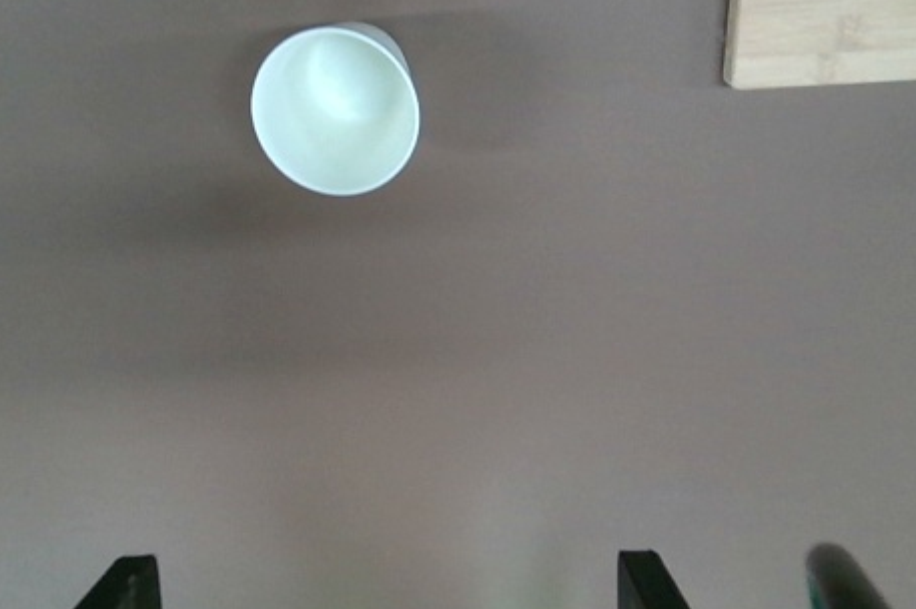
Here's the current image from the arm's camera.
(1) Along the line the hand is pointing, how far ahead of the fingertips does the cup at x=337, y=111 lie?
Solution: About 10.9in.
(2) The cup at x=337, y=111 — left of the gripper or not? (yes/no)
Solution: Yes.
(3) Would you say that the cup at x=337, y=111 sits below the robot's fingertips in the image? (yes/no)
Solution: No.
